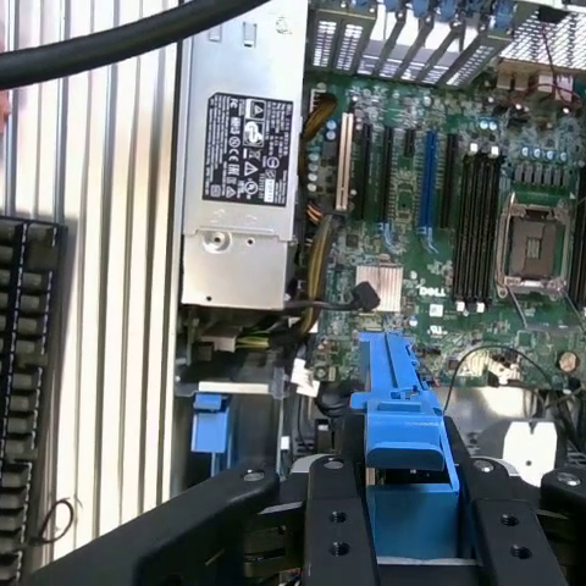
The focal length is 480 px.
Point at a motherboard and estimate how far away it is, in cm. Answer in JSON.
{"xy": [479, 244], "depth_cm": 47.3}
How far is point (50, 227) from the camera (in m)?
0.41
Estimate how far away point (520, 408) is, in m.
0.52
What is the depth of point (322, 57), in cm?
40.6
